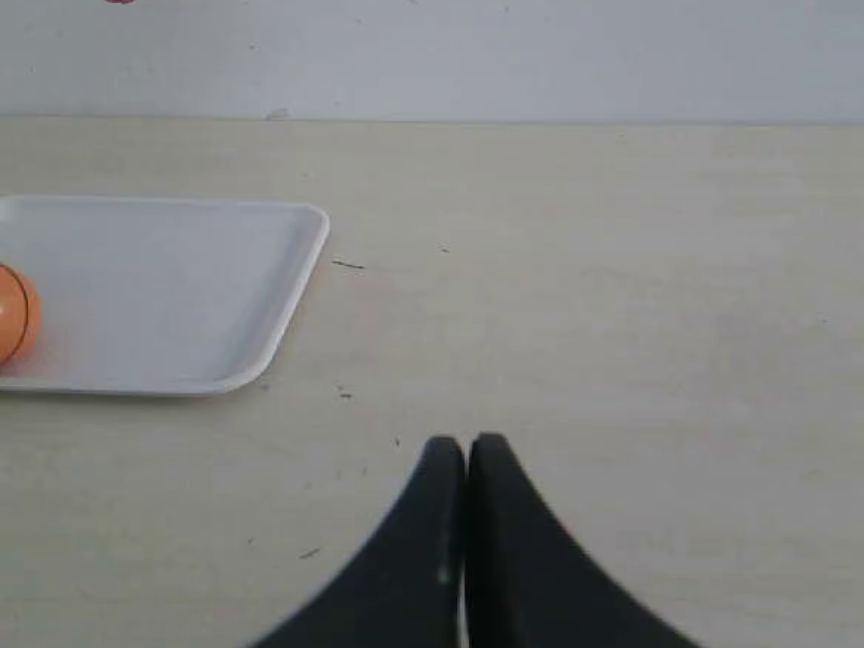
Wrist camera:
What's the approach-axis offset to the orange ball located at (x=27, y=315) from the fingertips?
approx. 27.7cm
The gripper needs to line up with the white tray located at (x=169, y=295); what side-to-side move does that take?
left 18.3cm
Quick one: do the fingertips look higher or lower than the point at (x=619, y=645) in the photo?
higher
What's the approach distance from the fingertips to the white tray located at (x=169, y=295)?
approx. 32.6cm
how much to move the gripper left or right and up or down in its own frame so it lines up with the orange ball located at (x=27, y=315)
left 24.1cm, down 8.1cm
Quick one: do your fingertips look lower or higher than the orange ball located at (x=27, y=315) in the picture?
lower
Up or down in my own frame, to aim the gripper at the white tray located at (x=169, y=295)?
down
